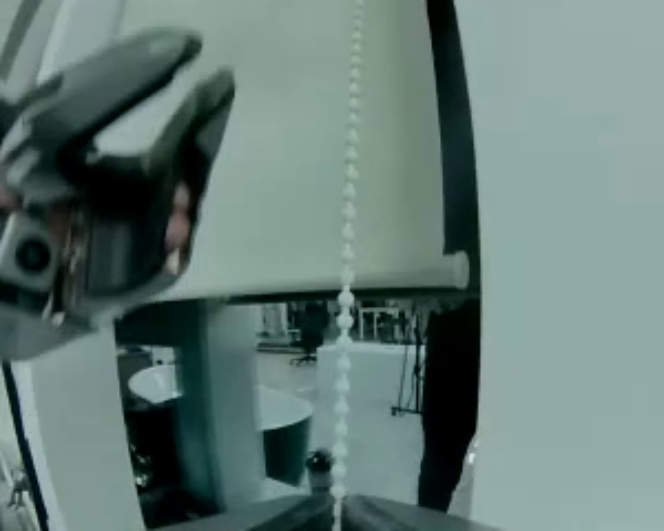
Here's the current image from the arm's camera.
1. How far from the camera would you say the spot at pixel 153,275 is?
16.7 cm
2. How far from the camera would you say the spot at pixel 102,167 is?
14.9 cm
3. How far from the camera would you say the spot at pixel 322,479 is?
76.4 cm
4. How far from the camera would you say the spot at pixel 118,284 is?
16.0 cm
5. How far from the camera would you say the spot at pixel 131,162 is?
15.1 cm
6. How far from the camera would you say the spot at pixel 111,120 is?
13.5 cm
